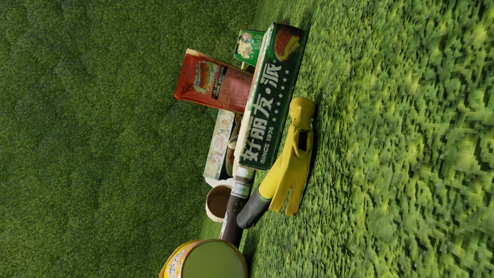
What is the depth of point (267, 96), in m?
0.59
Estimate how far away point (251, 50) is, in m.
0.95
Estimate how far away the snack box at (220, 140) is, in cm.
90.0
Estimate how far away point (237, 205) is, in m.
0.74
